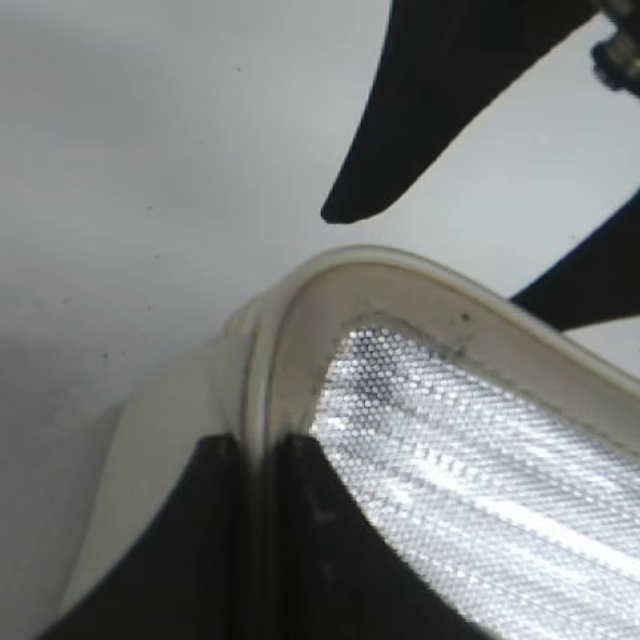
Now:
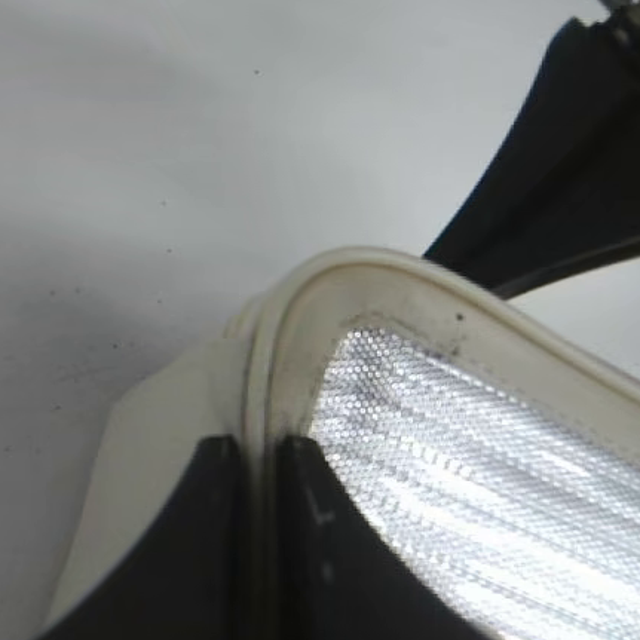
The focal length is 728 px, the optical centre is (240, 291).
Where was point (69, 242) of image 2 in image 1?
[58, 253]
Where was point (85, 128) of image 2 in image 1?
[71, 135]
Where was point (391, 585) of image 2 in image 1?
on the gripper
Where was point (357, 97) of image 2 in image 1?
[348, 93]
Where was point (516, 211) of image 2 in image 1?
moved
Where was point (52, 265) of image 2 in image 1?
[42, 276]
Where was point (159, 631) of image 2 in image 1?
on the gripper
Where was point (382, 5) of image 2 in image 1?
out of view
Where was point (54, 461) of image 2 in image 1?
[49, 475]
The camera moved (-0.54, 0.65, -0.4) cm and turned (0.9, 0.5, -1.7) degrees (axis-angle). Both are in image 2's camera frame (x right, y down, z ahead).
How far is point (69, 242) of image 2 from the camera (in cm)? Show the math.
Same point in image 1: (58, 253)
Lens distortion: small
Without the rotation = (58, 253) rotated by (-0.9, -0.5, 1.7) degrees = (52, 259)
Disparity in x = 52 - 69 = -17 px
Pixels from centre = 52 - 240 = -188 px
Depth = (focal length × move right - pixels from centre × move ahead) / disparity = (728 × (-0.54) - (-188) × (-0.4)) / (-17) = (-393.12 - 75.2) / (-17) = -468.32 / (-17) = 27.5 cm
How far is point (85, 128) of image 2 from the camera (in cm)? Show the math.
Same point in image 1: (71, 135)
Lens distortion: small
Without the rotation = (71, 135) rotated by (-0.9, -0.5, 1.7) degrees = (69, 142)
Disparity in x = 69 - 85 = -16 px
Pixels from centre = 69 - 240 = -171 px
Depth = (focal length × move right - pixels from centre × move ahead) / disparity = (728 × (-0.54) - (-171) × (-0.4)) / (-16) = (-393.12 - 68.4) / (-16) = -461.52 / (-16) = 28.8 cm
